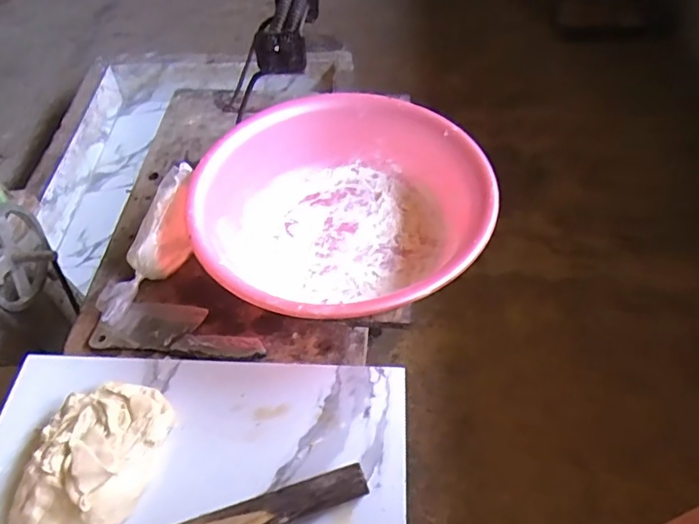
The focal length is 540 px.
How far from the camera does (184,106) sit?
1.052m

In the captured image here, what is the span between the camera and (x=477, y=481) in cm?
139.6

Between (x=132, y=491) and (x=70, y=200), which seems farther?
(x=70, y=200)

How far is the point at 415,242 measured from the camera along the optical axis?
0.829 m

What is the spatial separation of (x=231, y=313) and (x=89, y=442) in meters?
0.238

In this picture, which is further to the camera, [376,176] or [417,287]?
[376,176]

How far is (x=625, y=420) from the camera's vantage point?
1547mm

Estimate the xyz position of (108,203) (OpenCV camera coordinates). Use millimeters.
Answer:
(-951, -233, 2132)

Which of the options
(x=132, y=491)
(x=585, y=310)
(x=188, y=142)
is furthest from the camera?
(x=585, y=310)

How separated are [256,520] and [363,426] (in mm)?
159

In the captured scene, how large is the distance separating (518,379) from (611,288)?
491 mm

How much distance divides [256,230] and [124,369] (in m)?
0.276

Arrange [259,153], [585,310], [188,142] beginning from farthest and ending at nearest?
[585,310] → [188,142] → [259,153]

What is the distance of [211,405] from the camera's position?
658mm

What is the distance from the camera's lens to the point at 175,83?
243.7 centimetres

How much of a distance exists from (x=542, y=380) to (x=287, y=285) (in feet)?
3.664

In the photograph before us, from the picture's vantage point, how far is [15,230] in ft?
3.556

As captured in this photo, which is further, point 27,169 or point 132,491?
point 27,169

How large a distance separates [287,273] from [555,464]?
1.062 m

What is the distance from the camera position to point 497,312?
5.633ft

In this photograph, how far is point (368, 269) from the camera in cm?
80.1

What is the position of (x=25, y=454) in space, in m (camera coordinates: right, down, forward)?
(-0.380, 0.226, 0.633)

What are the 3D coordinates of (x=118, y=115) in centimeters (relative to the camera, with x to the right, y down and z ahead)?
(-103.3, -65.4, 241.1)
